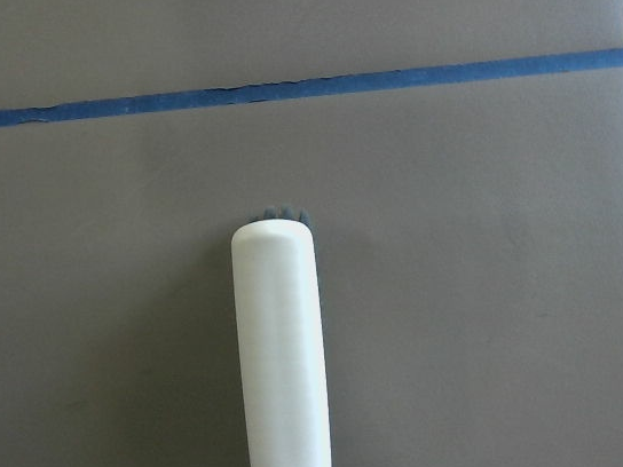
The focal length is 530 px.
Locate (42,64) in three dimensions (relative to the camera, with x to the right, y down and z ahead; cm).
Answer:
(-15.7, -9.9, 30.5)

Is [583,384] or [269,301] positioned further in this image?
[583,384]

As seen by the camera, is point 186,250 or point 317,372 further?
point 186,250

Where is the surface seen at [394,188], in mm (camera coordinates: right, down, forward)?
(47, -26, 301)

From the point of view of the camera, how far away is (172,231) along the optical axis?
30.7 cm

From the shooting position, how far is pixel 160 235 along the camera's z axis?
0.31 meters

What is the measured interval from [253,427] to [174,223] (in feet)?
0.40

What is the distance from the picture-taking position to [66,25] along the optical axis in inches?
11.94

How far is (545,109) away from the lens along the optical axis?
0.974 feet

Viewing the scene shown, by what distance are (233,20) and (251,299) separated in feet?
0.53

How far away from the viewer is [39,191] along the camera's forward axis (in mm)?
308

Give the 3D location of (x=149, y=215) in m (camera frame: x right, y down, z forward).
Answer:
(-0.094, -0.010, 0.307)

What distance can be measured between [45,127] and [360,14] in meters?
0.19

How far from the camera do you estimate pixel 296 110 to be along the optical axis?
301mm

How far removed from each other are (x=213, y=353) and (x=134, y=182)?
110mm

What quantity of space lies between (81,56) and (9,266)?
131 mm

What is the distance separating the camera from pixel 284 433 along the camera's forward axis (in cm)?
24.8

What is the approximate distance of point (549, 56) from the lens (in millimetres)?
296

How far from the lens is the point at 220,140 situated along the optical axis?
30.3 centimetres

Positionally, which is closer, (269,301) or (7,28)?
(269,301)

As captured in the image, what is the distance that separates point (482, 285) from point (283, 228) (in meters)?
0.13
